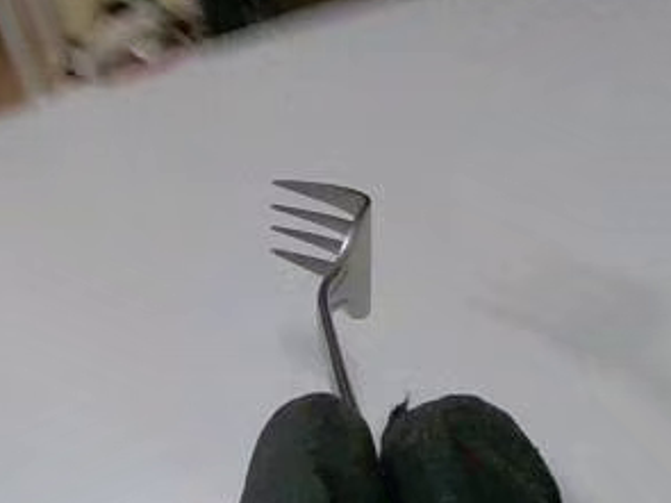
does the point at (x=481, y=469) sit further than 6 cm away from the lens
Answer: Yes.
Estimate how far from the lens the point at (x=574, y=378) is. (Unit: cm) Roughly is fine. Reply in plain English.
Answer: From the viewpoint of this photo, the point at (x=574, y=378) is 27 cm away.
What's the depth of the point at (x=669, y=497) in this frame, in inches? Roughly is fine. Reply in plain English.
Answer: The z-distance from the camera to the point at (x=669, y=497) is 9 in.
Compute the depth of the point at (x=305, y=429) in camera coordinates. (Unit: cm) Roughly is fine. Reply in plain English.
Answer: From the lens, the point at (x=305, y=429) is about 9 cm away.
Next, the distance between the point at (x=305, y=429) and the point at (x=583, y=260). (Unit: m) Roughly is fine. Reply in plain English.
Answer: As the crow flies, the point at (x=305, y=429) to the point at (x=583, y=260) is 0.26 m.
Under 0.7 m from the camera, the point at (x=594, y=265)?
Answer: Yes.
